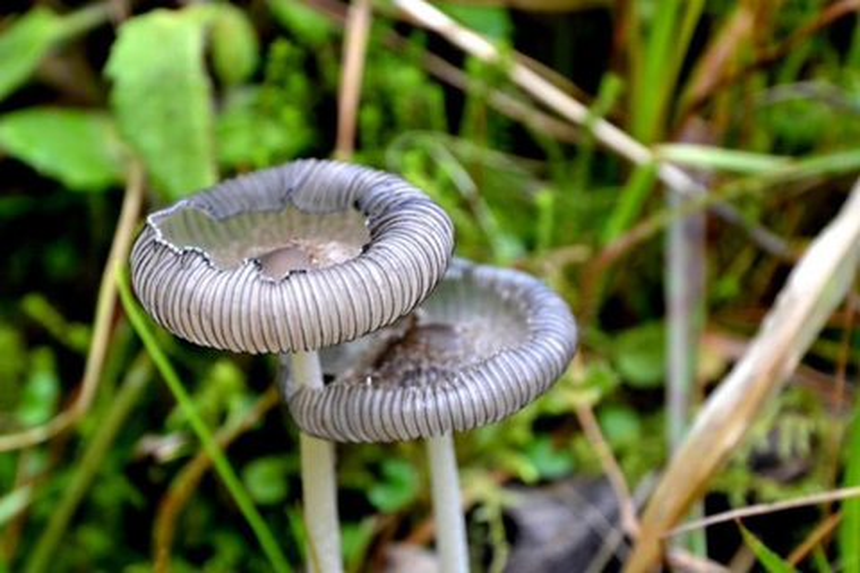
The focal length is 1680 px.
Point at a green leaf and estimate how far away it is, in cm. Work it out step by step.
Location: (165, 97)
Endpoints: (153, 11), (180, 196)
Size in the image = √((180 - 153)² + (196 - 11)²) = 187 px
True size ≈ 2.2 cm
Depth = focal length × true size / size in the image = 1680 × 2.2 / 187 = 19.8 cm
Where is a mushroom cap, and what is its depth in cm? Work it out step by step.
Location: (292, 256)
Endpoints: (131, 278), (450, 235)
Size in the image = √((450 - 131)² + (278 - 235)²) = 322 px
True size ≈ 2.8 cm
Depth = focal length × true size / size in the image = 1680 × 2.8 / 322 = 14.6 cm
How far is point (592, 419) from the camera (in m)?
0.205
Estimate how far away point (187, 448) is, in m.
0.199
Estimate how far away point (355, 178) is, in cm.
15.7
